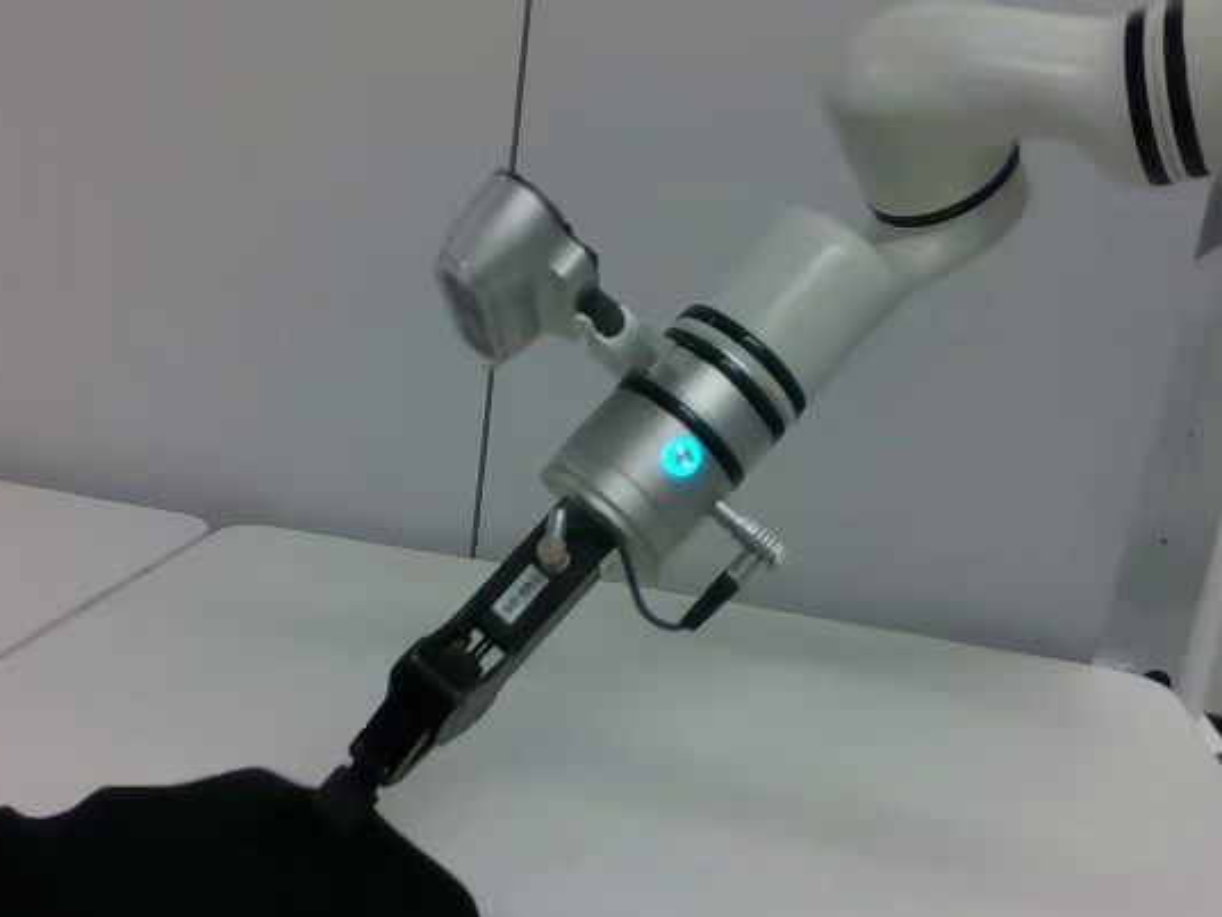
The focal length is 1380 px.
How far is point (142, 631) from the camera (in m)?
0.708
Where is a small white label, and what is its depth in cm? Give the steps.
Position in the image: (515, 601)
Edge pixels: (499, 618), (540, 572)
Apparent size = sqrt((540 - 499)^2 + (618 - 572)^2) = 62 px
Real size: about 2.1 cm
Depth = focal length * real size / apparent size = 1380 * 2.1 / 62 = 46.7 cm
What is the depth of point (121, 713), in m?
0.616
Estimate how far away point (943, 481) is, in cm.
82.8
